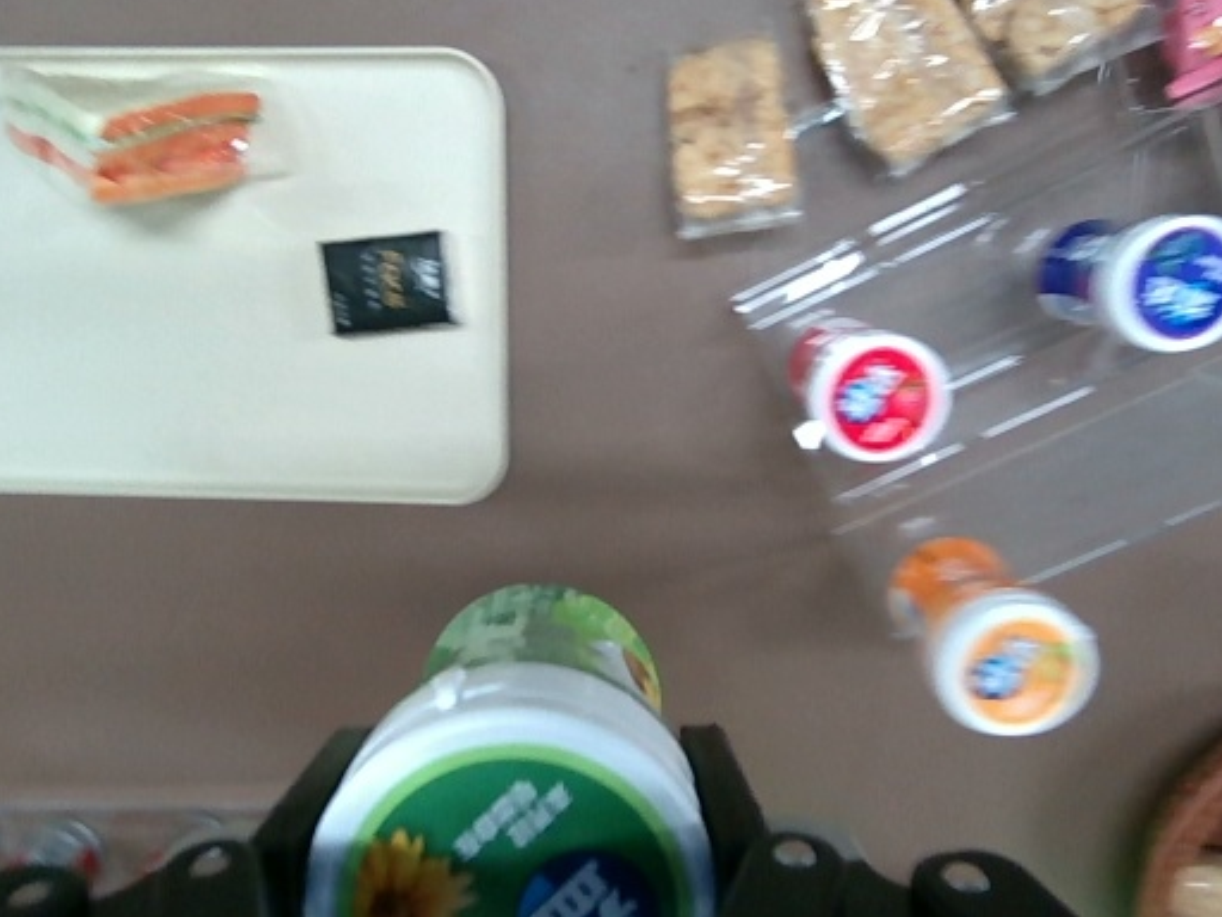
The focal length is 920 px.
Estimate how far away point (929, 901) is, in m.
0.096
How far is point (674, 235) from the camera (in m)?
0.537
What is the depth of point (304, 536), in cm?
59.0
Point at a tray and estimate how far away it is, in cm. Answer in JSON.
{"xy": [149, 352], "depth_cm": 56.8}
